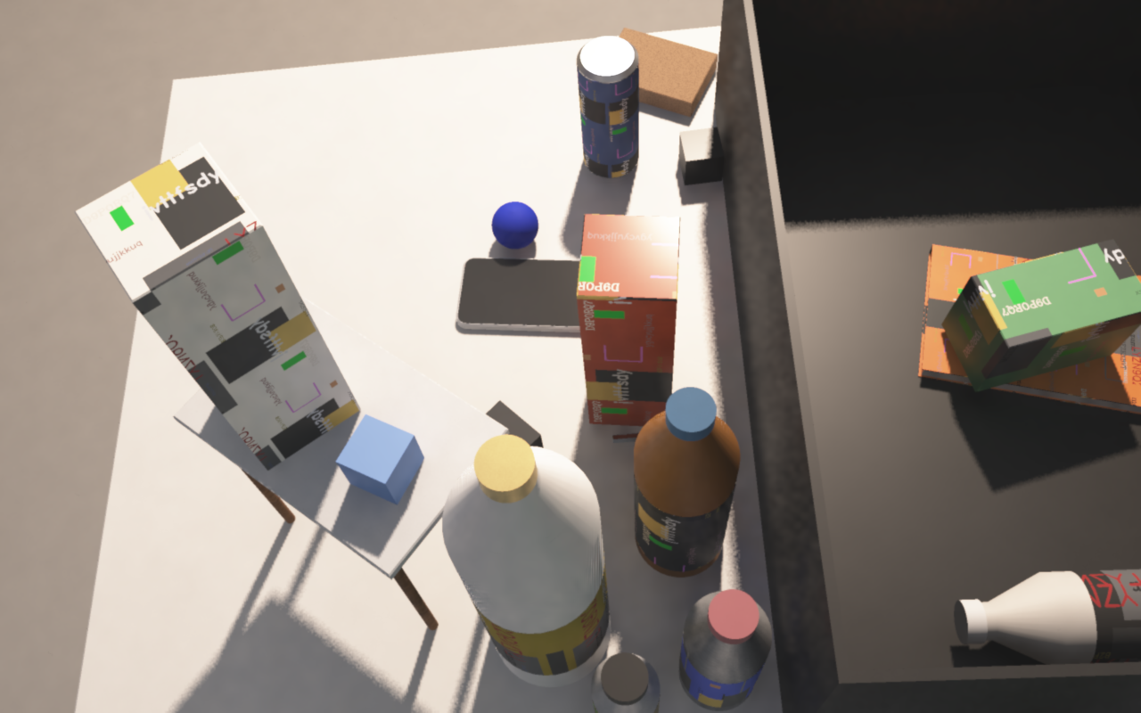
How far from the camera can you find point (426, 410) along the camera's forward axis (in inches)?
26.01

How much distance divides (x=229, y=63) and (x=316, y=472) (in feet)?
6.342

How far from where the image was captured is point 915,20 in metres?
0.920

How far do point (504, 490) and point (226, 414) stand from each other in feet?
0.598

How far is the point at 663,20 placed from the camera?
2313 mm

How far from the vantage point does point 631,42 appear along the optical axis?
1.037 metres

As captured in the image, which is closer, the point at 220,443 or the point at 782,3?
the point at 220,443

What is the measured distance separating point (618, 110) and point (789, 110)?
20.4 centimetres

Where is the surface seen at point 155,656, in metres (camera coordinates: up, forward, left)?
(-0.227, 0.784, 0.314)

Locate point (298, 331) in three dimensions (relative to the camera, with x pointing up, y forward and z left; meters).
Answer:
(0.013, 0.565, 0.149)

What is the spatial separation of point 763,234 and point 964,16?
358mm

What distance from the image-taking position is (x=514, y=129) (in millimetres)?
1016

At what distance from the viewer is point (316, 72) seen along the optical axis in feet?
3.510

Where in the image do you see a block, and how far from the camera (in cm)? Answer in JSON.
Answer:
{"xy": [701, 156], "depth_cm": 94.1}

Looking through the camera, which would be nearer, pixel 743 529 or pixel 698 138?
pixel 743 529

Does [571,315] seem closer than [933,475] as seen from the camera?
No

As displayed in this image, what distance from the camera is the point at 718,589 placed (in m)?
0.783

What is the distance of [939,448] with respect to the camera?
82.4 cm
